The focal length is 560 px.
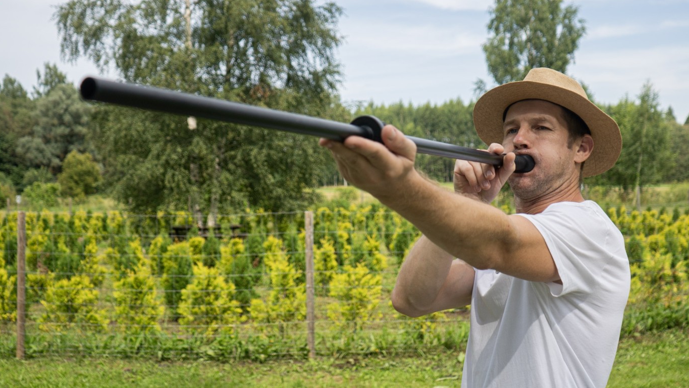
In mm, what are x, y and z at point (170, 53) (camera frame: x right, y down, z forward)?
(-4559, -3667, 14512)

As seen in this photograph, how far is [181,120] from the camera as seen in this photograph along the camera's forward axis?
1472cm

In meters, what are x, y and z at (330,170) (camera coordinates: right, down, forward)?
(-0.51, -0.89, 21.02)

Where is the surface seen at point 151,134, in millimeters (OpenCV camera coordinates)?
(-5029, -1543, 14429)

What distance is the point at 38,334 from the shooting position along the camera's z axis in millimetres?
6384

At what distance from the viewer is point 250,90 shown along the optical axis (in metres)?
15.8

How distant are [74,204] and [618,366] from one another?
115ft

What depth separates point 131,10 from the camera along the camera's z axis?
1491 centimetres

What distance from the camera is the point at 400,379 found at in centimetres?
559

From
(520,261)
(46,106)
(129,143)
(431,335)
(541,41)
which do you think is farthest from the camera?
(46,106)

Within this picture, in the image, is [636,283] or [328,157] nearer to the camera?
[636,283]

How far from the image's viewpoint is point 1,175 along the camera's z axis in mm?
45857

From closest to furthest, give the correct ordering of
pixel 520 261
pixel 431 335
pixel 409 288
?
pixel 520 261 → pixel 409 288 → pixel 431 335

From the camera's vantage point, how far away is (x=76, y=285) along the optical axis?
22.0 feet

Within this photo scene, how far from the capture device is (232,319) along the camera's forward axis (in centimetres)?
646

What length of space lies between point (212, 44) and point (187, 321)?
11.0 metres

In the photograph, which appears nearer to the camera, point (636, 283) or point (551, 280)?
point (551, 280)

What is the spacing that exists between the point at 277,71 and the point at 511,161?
15.2m

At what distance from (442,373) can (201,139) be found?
1058cm

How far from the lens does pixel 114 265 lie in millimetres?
7774

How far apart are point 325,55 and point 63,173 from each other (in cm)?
3103

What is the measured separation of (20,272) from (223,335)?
2.36 meters
